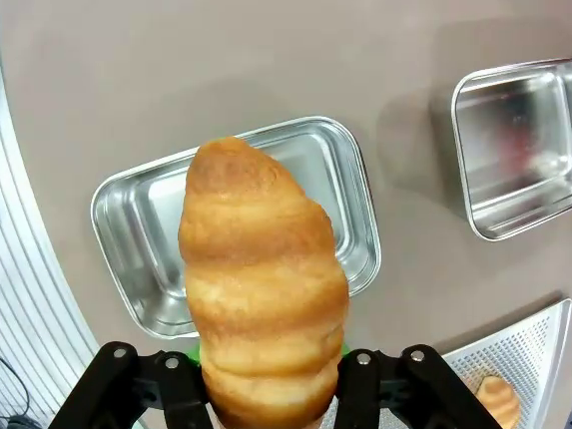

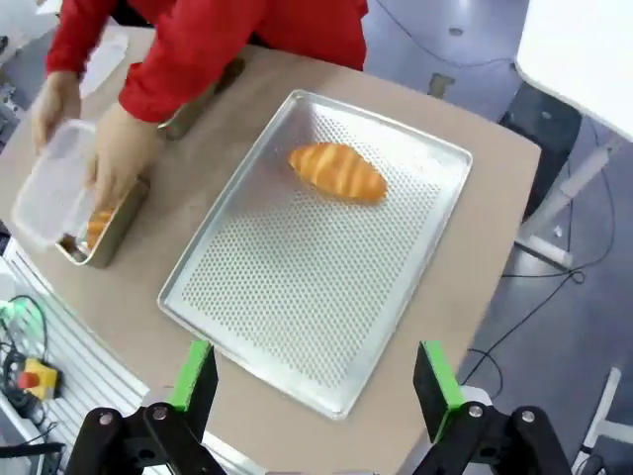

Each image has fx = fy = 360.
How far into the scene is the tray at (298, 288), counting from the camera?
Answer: Around 468 millimetres.
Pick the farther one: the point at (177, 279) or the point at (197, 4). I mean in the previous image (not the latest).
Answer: Looks like the point at (177, 279).
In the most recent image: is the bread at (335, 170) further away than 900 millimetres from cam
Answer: no
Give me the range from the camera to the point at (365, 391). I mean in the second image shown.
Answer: Roughly 416 millimetres.
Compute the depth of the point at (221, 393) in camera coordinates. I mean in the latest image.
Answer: Roughly 443 millimetres.
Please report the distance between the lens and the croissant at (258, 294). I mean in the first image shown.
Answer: Estimated at 91 millimetres.
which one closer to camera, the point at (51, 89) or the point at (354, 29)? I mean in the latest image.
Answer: Going with the point at (51, 89).
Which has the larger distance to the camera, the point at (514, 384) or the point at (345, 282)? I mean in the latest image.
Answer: The point at (514, 384) is the more distant one.
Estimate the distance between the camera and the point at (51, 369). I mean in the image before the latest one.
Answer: Looks like 482 millimetres.
